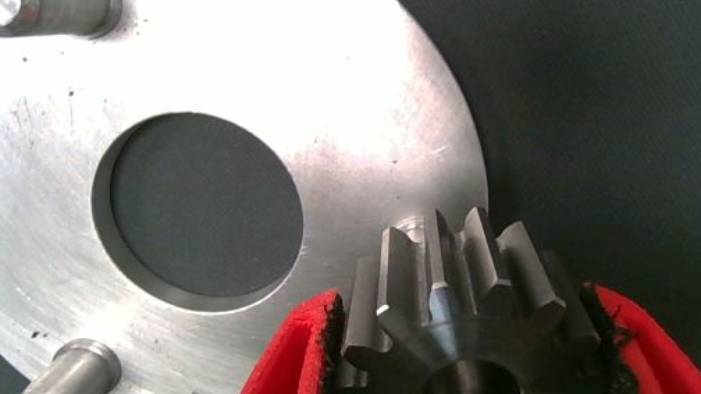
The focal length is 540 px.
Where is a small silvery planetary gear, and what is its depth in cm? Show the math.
Position in the image: (470, 344)
Edge pixels: (344, 344), (594, 358)
Apparent size = sqrt((594 - 344)^2 + (358 - 344)^2) = 250 px
True size ≈ 3.7 cm
Depth = focal length * true size / apparent size = 540 * 3.7 / 250 = 8.0 cm
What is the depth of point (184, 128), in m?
0.124
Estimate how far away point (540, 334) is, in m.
0.077
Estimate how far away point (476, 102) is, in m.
0.122
